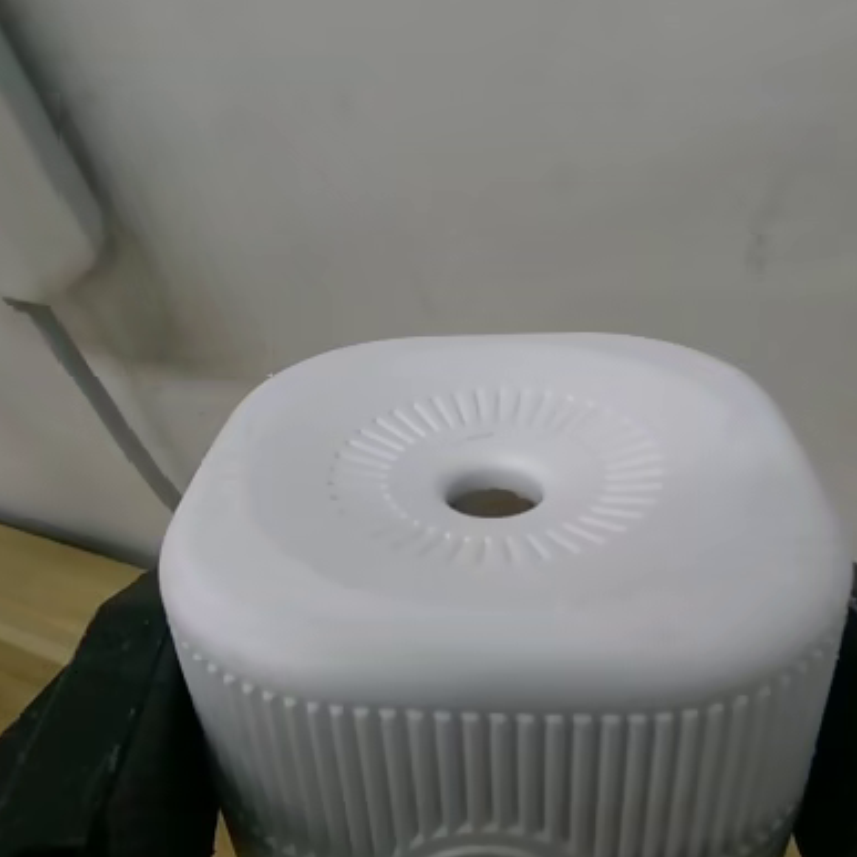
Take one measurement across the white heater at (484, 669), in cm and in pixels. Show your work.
True span ≈ 4.9 cm
Edge pixels: (182, 669), (833, 669)
Span in pixels = 833 - 182 = 651 px
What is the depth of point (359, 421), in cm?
8.6
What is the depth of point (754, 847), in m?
0.068
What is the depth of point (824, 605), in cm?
6.1
